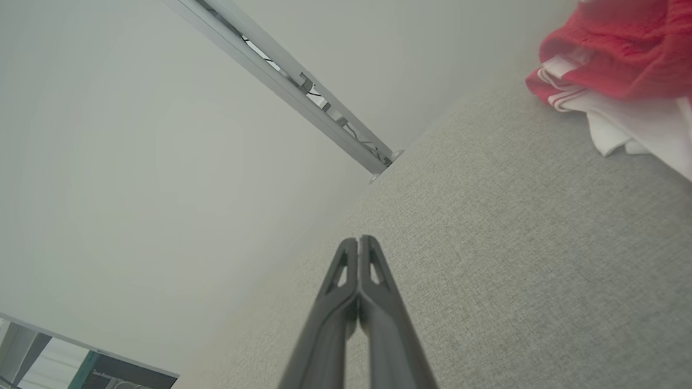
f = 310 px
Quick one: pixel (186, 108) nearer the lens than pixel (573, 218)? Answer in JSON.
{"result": false}
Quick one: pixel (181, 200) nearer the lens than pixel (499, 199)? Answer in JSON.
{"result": false}
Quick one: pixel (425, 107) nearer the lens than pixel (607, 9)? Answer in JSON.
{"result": false}
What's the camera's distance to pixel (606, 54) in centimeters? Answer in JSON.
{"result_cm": 16.1}
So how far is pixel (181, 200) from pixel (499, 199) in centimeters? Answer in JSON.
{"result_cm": 67.5}
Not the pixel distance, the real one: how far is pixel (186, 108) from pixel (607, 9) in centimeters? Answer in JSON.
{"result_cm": 64.0}
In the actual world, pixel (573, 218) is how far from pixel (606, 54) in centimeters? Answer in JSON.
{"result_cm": 9.4}
